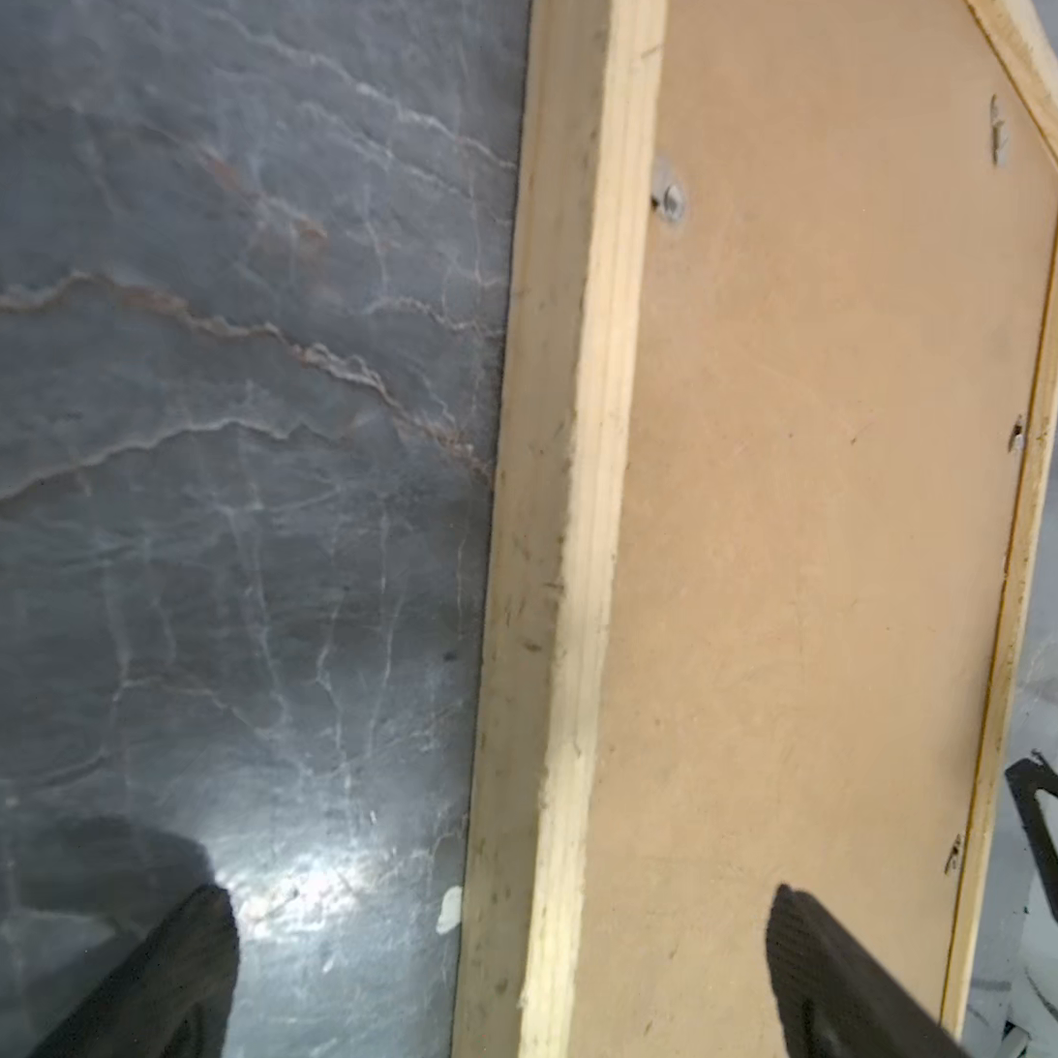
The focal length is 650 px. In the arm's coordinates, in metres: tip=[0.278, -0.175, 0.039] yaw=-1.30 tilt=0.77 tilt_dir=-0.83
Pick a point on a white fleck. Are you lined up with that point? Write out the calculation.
White fleck: pixel (449, 909)
Spot straight below the gripper: (392, 833)
Error right in the picture: about 0.013 m
Error up in the picture: about -0.020 m
Picture right, in the arm's axes = (cos(yaw), sin(yaw)) = (cos(-1.30), sin(-1.30)) = (0.267, -0.964)
Picture up, in the arm's axes = (-sin(yaw), cos(yaw)) = (0.964, 0.267)
Move = error right * picture right + error up * picture up = 0.013 * (0.267, -0.964) + (-0.020) * (0.964, 0.267) = (-0.016, -0.018) m
Goal = tip + move = (0.278, -0.175) + (-0.016, -0.018) = (0.262, -0.193) m
Distance to move = sqrt((-0.016)^2 + (-0.018)^2) = 0.024 m
Lined up (within 0.02 m)? 0.024 >= 0.02, so no
